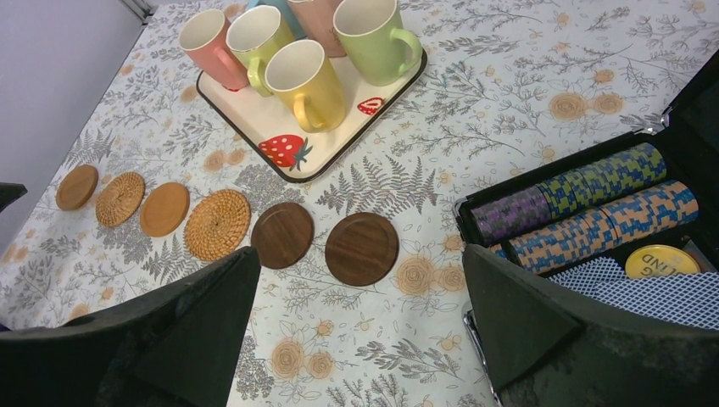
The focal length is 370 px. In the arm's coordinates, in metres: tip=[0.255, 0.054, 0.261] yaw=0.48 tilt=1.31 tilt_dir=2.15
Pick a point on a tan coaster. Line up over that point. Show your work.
Tan coaster: at (218, 222)
Going straight down, the gripper lands at: (448, 324)
Error right in the picture ~ -0.304 m
Error up in the picture ~ 0.147 m
Picture right, in the arm's axes = (cos(yaw), sin(yaw)) = (cos(0.48), sin(0.48)) = (0.887, 0.462)
Picture up, in the arm's axes = (-sin(yaw), cos(yaw)) = (-0.462, 0.887)
Move = error right * picture right + error up * picture up = -0.304 * (0.887, 0.462) + 0.147 * (-0.462, 0.887) = (-0.338, -0.010) m
New position = tip + move = (0.255, 0.054) + (-0.338, -0.010) = (-0.083, 0.044) m
Distance to move = sqrt((-0.338)**2 + (-0.010)**2) = 0.338 m
Lined up before moving (within 0.02 m)? 0.338 >= 0.02, so no
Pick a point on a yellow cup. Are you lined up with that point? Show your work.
Yellow cup: at (288, 76)
Going straight down, the gripper lands at: (448, 324)
Error right in the picture ~ -0.161 m
Error up in the picture ~ 0.301 m
Picture right, in the arm's axes = (cos(yaw), sin(yaw)) = (cos(0.48), sin(0.48)) = (0.887, 0.462)
Picture up, in the arm's axes = (-sin(yaw), cos(yaw)) = (-0.462, 0.887)
Move = error right * picture right + error up * picture up = -0.161 * (0.887, 0.462) + 0.301 * (-0.462, 0.887) = (-0.282, 0.193) m
New position = tip + move = (0.255, 0.054) + (-0.282, 0.193) = (-0.027, 0.247) m
Distance to move = sqrt((-0.282)**2 + 0.193**2) = 0.342 m
Lined up (within 0.02 m)? 0.342 >= 0.02, so no
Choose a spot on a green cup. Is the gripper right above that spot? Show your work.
Green cup: at (376, 40)
Going straight down, the gripper lands at: (448, 324)
Error right in the picture ~ -0.042 m
Error up in the picture ~ 0.314 m
Picture right, in the arm's axes = (cos(yaw), sin(yaw)) = (cos(0.48), sin(0.48)) = (0.887, 0.462)
Picture up, in the arm's axes = (-sin(yaw), cos(yaw)) = (-0.462, 0.887)
Move = error right * picture right + error up * picture up = -0.042 * (0.887, 0.462) + 0.314 * (-0.462, 0.887) = (-0.182, 0.259) m
New position = tip + move = (0.255, 0.054) + (-0.182, 0.259) = (0.073, 0.313) m
Distance to move = sqrt((-0.182)**2 + 0.259**2) = 0.317 m
Lined up (within 0.02 m)? 0.317 >= 0.02, so no
